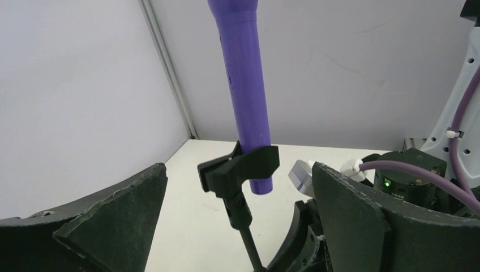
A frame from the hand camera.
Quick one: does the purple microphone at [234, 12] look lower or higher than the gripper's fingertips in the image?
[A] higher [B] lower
A
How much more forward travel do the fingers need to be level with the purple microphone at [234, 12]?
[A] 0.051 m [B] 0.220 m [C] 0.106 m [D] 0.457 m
C
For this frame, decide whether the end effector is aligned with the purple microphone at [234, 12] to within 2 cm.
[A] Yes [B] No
B
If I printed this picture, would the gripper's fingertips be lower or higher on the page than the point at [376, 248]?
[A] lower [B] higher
B
